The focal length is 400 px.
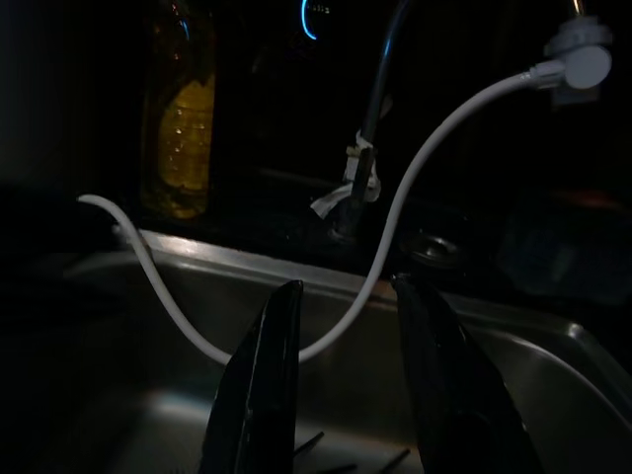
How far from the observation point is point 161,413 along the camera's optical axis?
0.430 metres

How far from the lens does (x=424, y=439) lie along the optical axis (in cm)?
7.4

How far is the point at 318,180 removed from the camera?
0.478m

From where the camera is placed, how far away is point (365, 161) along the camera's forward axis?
14.44 inches

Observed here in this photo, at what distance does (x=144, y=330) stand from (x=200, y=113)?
0.756 ft

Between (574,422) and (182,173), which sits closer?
(574,422)

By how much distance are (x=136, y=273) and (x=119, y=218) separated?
5.9 centimetres

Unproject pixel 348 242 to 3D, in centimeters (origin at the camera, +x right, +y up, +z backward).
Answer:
(3.7, -1.4, -44.4)

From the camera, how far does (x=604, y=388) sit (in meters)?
0.334

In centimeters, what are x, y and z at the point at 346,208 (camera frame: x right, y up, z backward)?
(3.2, 2.2, -40.3)

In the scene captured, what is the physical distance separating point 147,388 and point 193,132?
0.284 m

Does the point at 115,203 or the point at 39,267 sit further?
the point at 115,203

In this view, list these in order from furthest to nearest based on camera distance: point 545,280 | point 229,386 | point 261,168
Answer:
1. point 261,168
2. point 545,280
3. point 229,386

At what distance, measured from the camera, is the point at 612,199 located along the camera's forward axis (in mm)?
411

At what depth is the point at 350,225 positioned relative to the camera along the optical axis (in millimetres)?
423

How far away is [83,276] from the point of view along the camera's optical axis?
36.7 cm

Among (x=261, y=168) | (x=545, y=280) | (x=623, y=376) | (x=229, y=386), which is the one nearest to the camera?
(x=229, y=386)

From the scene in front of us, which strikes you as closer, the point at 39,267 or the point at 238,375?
the point at 238,375

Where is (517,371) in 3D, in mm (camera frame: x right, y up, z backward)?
(198, -138, -383)

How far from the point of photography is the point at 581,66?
276mm

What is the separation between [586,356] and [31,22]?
1.909 feet

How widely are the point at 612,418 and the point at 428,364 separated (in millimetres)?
344

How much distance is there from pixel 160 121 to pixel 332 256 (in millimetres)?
232
